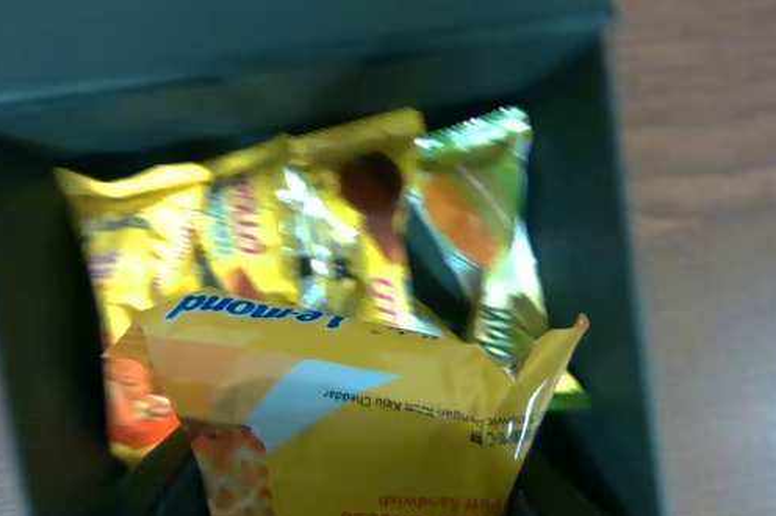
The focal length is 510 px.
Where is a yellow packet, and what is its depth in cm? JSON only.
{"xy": [249, 254], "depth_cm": 19.1}
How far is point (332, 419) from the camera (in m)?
0.067
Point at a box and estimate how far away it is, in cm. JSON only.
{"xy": [110, 74], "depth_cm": 14.2}
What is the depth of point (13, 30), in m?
0.145
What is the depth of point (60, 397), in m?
0.170
